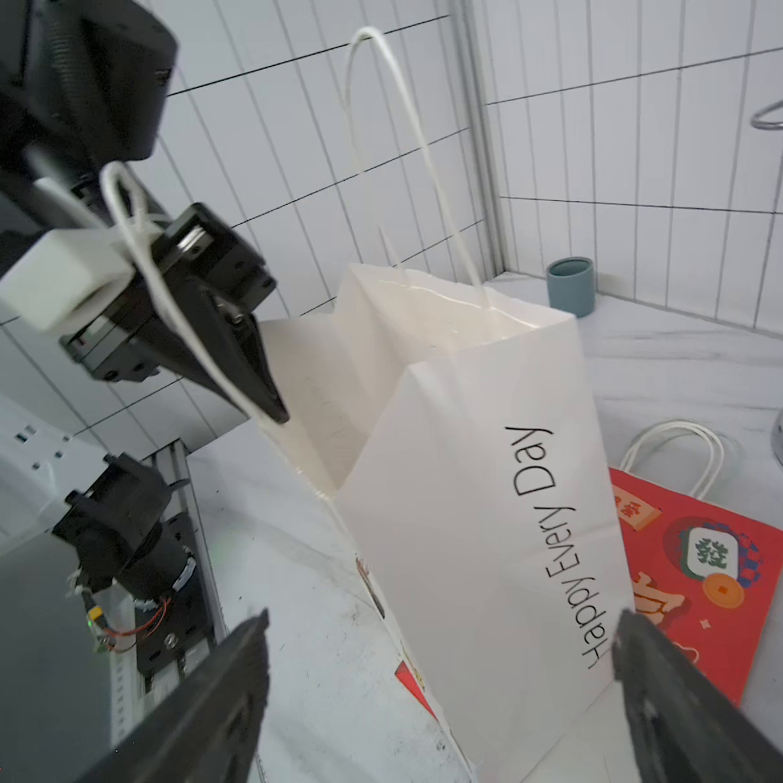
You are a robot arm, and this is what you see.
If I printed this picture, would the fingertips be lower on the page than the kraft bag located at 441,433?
yes
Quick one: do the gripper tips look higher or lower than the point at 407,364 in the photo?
lower
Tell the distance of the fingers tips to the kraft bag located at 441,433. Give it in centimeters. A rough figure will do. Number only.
9
